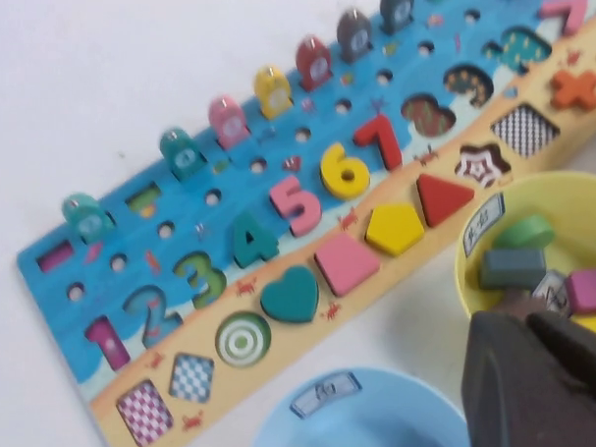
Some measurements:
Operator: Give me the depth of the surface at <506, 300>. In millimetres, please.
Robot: Maybe 341 millimetres.
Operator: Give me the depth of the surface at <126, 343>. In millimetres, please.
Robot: Maybe 374 millimetres.
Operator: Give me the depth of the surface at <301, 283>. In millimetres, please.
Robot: Maybe 369 millimetres.
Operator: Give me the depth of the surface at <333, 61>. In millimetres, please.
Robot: Maybe 460 millimetres.
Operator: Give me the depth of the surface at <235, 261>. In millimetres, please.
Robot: Maybe 389 millimetres.
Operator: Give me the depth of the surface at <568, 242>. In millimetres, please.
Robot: Maybe 358 millimetres.
